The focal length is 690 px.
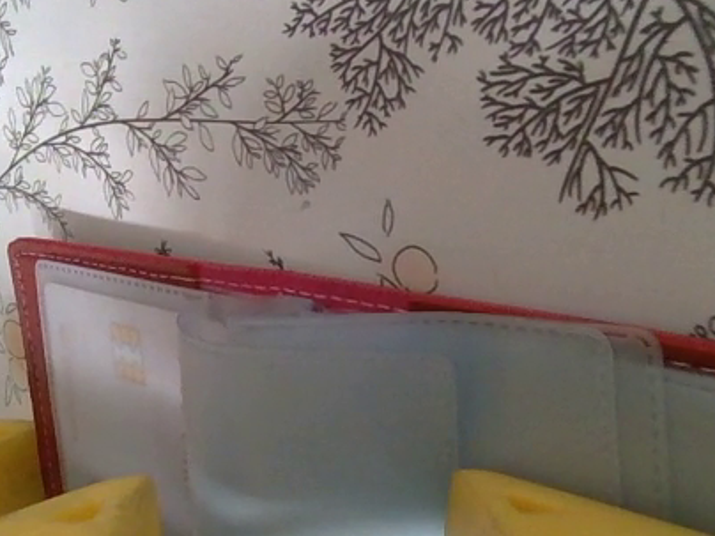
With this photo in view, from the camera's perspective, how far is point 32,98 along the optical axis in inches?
5.86

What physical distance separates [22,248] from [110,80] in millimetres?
46

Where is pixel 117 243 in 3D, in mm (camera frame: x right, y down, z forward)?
(-50, -5, 140)

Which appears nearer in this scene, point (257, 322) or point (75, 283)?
point (257, 322)

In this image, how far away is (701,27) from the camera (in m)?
0.073

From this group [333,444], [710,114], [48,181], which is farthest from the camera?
[48,181]

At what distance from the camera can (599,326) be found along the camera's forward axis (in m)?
0.084

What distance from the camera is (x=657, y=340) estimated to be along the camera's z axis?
0.264ft

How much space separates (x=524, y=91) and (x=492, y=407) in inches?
1.57

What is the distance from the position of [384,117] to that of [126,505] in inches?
2.37

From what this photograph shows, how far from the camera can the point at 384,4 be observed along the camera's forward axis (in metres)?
0.093

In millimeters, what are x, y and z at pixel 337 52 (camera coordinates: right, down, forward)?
(-3, -31, 99)

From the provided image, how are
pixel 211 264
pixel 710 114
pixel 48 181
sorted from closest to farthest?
1. pixel 710 114
2. pixel 211 264
3. pixel 48 181

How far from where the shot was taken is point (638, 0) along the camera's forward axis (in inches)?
2.99

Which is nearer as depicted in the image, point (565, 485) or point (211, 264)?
point (565, 485)

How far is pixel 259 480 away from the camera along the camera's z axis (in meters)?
0.105

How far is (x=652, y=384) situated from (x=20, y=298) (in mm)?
129

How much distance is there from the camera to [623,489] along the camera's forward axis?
0.085 m

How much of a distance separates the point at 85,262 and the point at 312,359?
6.3 cm

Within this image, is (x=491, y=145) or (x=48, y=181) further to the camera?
(x=48, y=181)

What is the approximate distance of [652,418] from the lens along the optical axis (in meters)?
0.081

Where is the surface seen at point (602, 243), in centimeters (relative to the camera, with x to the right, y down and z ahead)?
(2.9, -0.3, 8.4)

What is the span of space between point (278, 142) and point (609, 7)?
5.2cm
